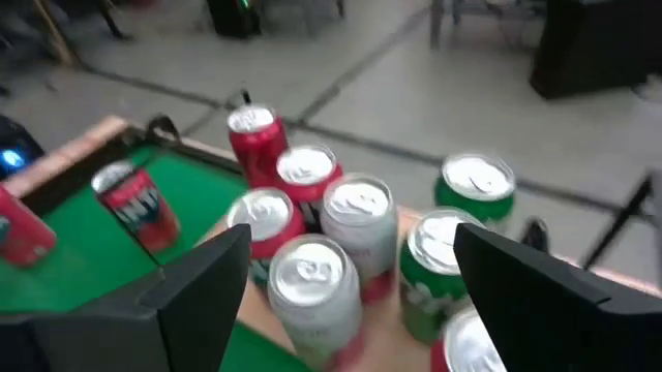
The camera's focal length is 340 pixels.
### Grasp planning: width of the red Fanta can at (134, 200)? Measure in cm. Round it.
6

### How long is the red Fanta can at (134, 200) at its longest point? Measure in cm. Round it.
13

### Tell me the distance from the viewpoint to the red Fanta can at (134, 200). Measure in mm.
406

